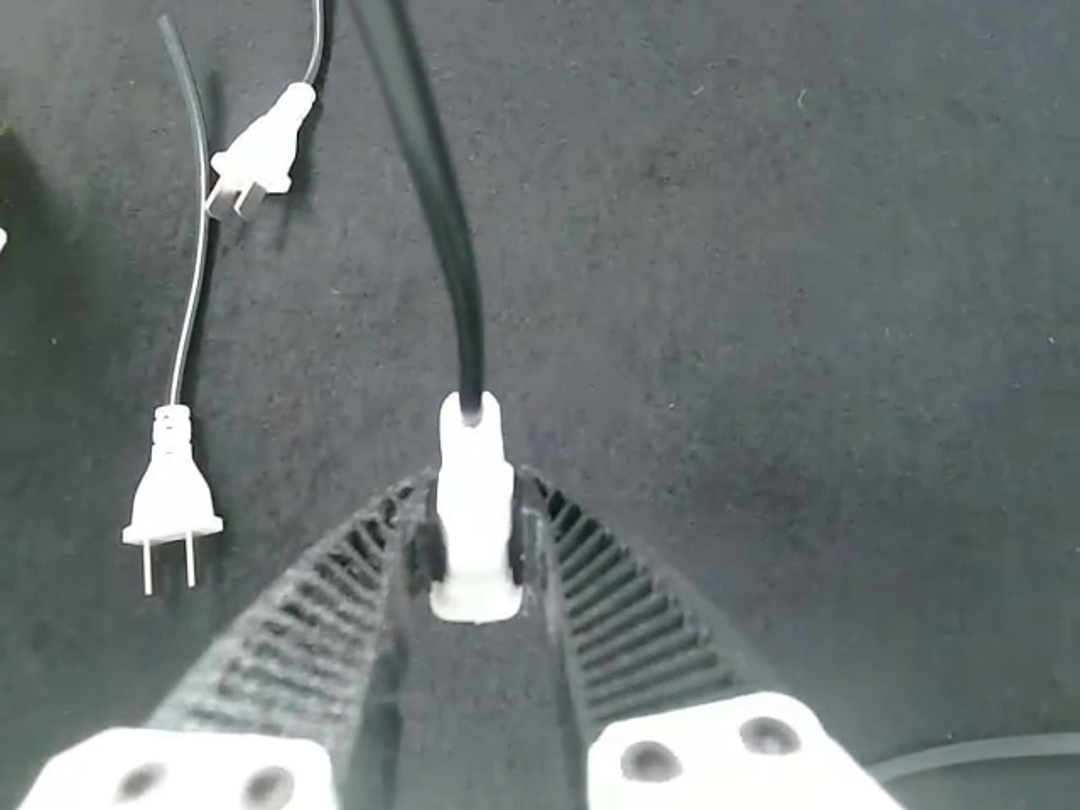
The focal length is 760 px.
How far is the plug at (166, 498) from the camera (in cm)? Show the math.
Real size ≈ 2.2 cm
Edges: (137, 491), (215, 512)
Size in pixels = √((215 - 137)² + (512 - 491)²) = 81 px
Distance from the camera = focal length × real size / size in pixels = 760 × 2.2 / 81 = 20.6 cm
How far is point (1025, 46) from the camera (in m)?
0.230
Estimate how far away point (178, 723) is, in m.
0.079
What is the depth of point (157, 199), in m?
0.246
